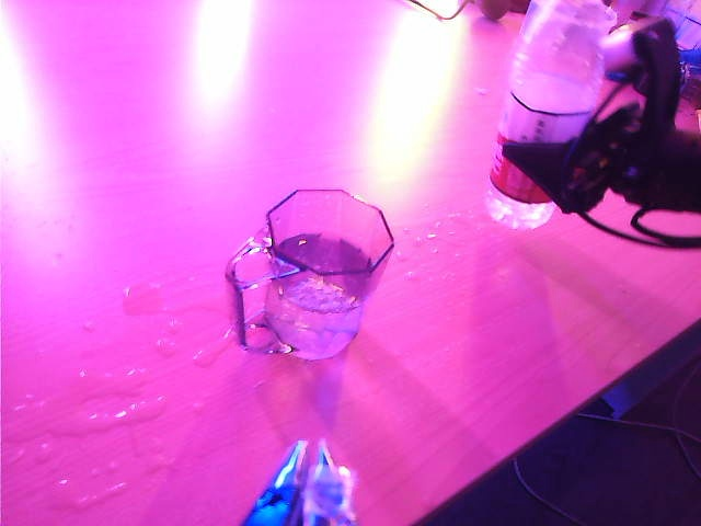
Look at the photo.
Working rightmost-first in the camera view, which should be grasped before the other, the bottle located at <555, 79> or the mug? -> the bottle
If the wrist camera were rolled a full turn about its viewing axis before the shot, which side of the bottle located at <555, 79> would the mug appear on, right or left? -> left
